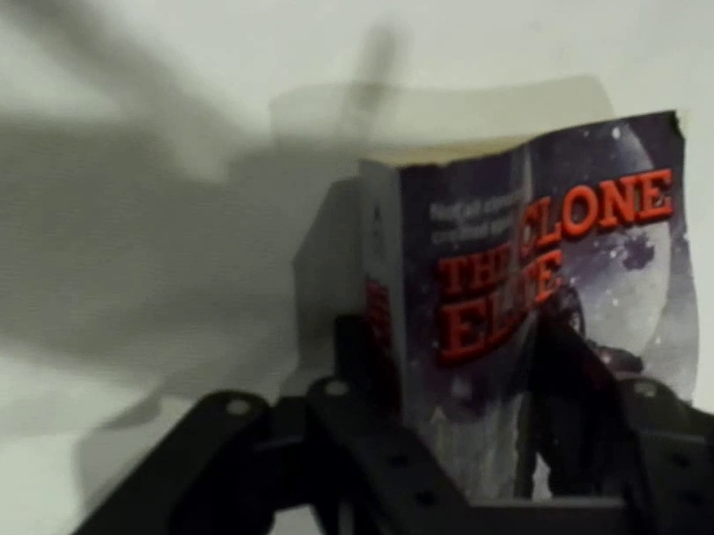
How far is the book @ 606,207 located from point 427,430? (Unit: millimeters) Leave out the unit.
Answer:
67
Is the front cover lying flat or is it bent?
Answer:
The front cover is bent and creased.
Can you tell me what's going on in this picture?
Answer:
A black gripper is around a worn paperback titled "The Clone Elite" against a pale surface with shadows cast across it.
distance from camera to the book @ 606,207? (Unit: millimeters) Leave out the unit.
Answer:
154
